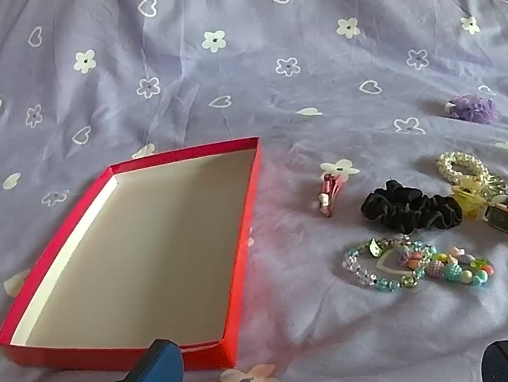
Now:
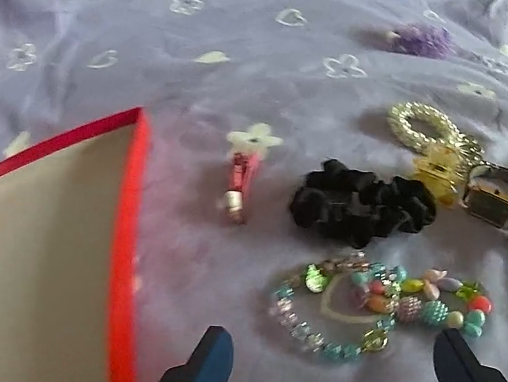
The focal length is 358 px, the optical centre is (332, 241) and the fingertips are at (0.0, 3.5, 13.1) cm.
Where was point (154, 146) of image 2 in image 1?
[265, 167]
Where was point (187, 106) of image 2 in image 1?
[291, 144]
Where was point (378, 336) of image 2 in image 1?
[412, 279]
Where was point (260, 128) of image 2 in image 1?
[344, 162]
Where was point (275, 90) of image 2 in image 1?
[356, 139]
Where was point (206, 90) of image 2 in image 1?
[305, 134]
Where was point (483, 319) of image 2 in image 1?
[486, 277]
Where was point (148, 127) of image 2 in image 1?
[261, 154]
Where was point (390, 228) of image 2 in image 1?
[427, 221]
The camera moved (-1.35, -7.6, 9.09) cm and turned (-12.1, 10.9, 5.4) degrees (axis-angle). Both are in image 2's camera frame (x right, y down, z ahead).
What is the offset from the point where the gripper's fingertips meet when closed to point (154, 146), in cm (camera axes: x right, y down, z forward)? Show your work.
In image 1: (265, 167)
Lens distortion: too large to triangulate
Depth ≈ 26.3 cm
Right of the camera ≈ -14.7 cm
Down from the camera ≈ -7.8 cm
From the fingertips = (right, down, depth) - fingertips = (-14.7, -7.8, 26.3) - (0.0, 3.5, 13.1) = (-14.7, -11.3, 13.2) cm
If I closed now, would that point be between the fingertips? no
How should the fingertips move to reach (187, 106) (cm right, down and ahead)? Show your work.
In image 1: (291, 144)
Lens distortion: too large to triangulate
Depth ≈ 28.8 cm
Right of the camera ≈ -13.2 cm
Down from the camera ≈ -12.2 cm
From the fingertips = (right, down, depth) - fingertips = (-13.2, -12.2, 28.8) - (0.0, 3.5, 13.1) = (-13.2, -15.7, 15.7) cm
If I closed now, would that point be between the fingertips? no
